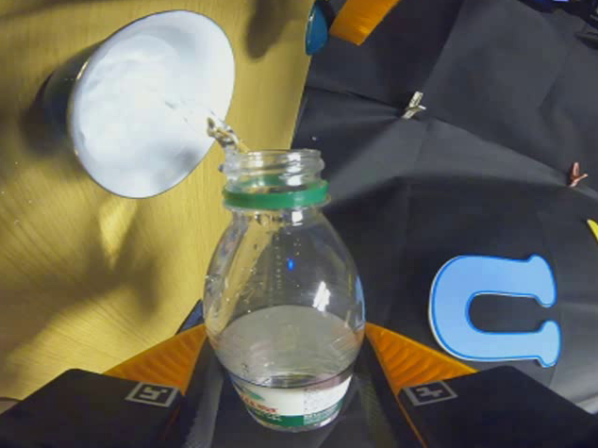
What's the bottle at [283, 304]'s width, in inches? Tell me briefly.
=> The bottle at [283, 304] is approximately 2.1 inches in width.
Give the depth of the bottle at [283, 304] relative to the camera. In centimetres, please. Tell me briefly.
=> The distance from the camera to the bottle at [283, 304] is 8.8 centimetres.
